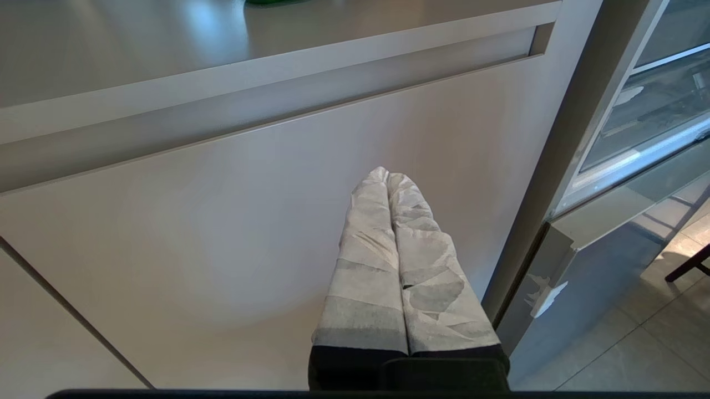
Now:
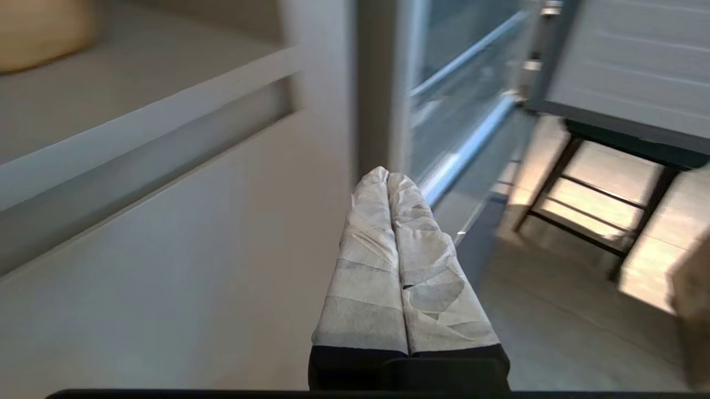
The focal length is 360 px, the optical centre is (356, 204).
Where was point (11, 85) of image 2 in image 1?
out of view
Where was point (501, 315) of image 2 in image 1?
[624, 356]
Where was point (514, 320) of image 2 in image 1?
[640, 367]
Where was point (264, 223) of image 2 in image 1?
[490, 134]
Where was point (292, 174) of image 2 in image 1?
[520, 104]
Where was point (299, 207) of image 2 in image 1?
[511, 135]
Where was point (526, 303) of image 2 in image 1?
[661, 357]
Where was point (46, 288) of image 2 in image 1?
[394, 110]
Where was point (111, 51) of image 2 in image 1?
out of view
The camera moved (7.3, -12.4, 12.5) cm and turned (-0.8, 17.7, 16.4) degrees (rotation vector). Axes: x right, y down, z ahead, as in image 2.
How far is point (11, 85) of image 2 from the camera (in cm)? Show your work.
Same point in image 1: out of view, so can't triangulate
Depth ≈ 19.7 cm
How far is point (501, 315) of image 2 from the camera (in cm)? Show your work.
Same point in image 1: (624, 356)
Lens distortion: small
Without the rotation = (624, 356) rotated by (0.8, -17.7, -16.4) degrees = (504, 272)
Disparity in y = 272 - 315 = -43 px
Pixels from centre = 272 - 204 = 68 px
Depth = (focal length * move down - pixels from centre * move ahead) / disparity = (360 * (-12.4) - 68 * 12.5) / (-43) = (-4464 - 850) / (-43) = -5314 / (-43) = 123.6 cm
